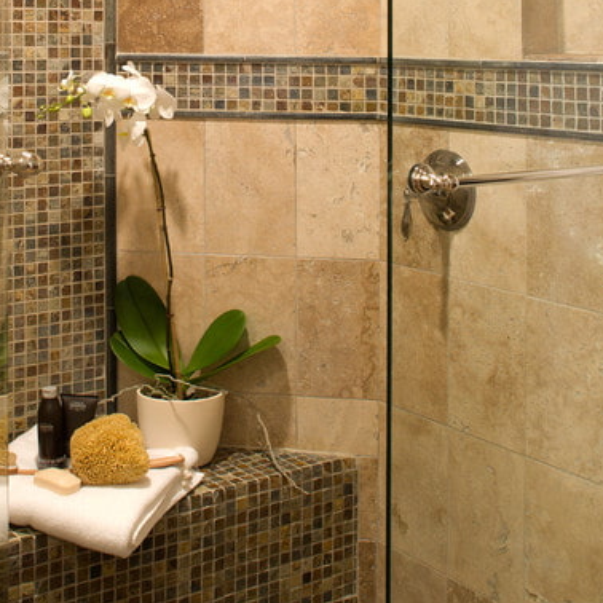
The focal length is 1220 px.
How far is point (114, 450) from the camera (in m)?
2.264
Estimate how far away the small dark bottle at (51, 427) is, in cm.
237.7
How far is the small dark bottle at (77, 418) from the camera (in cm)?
241.8
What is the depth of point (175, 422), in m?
2.531
